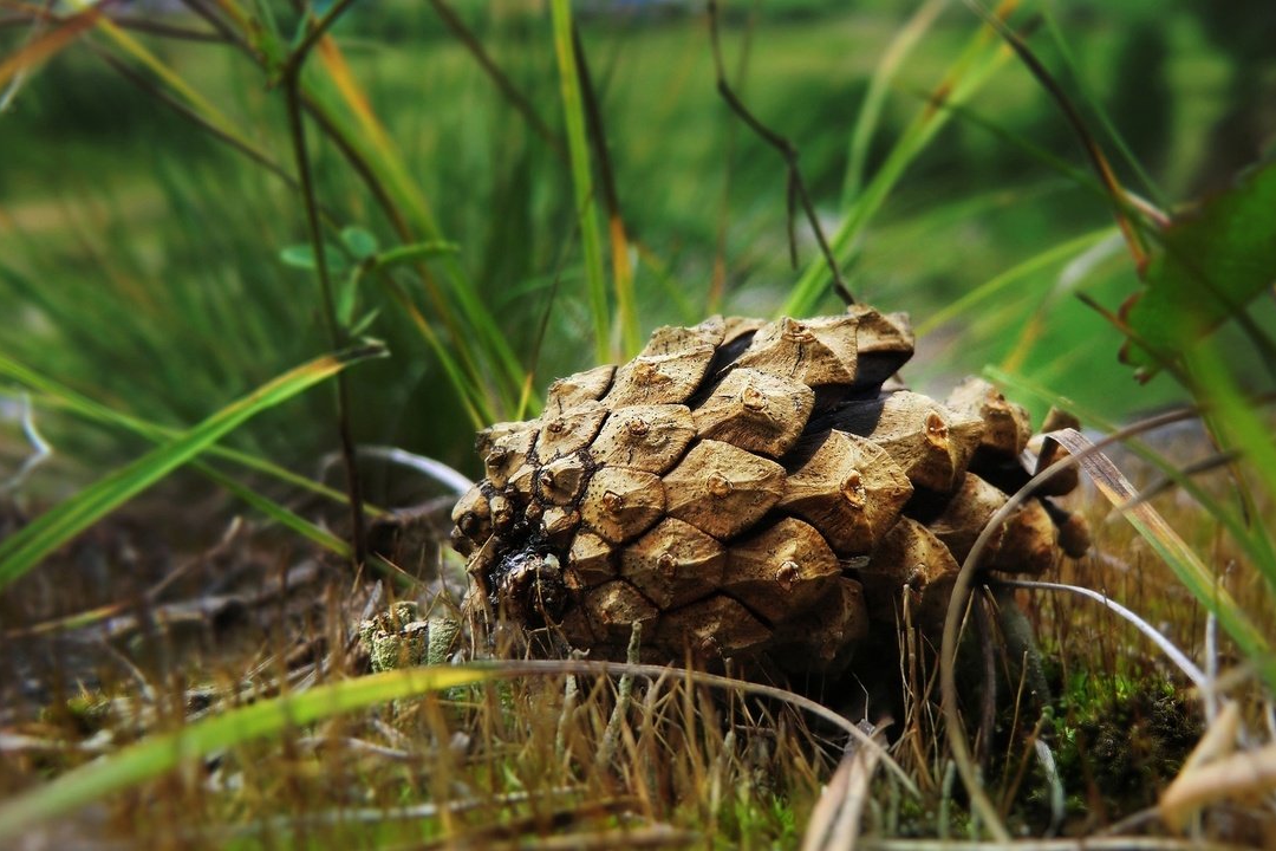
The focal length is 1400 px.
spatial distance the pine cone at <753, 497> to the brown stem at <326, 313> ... 2.4 in
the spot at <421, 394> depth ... 8.6 in
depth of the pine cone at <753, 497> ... 4.9 in
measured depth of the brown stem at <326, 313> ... 6.2 in
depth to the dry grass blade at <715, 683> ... 4.8 in
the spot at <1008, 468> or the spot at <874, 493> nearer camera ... The spot at <874, 493>
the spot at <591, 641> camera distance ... 5.1 in
